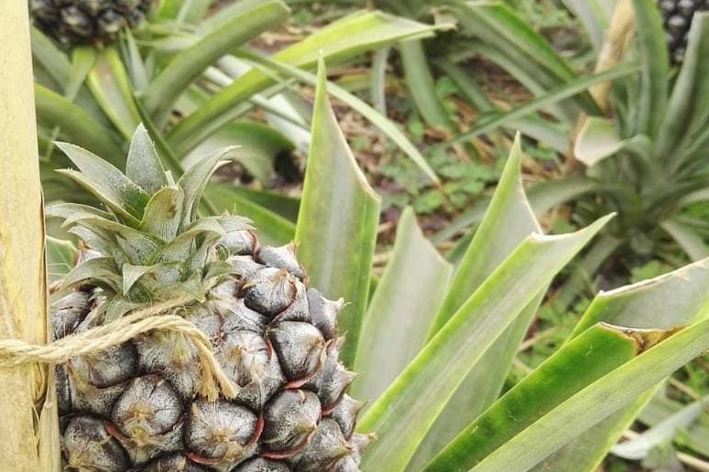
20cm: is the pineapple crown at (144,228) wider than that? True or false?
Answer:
false
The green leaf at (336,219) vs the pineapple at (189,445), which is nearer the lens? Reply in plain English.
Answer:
It's the pineapple.
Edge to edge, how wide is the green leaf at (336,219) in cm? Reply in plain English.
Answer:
Roughly 4.3cm.
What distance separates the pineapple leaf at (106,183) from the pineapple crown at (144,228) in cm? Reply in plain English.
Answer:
About 2.3cm.
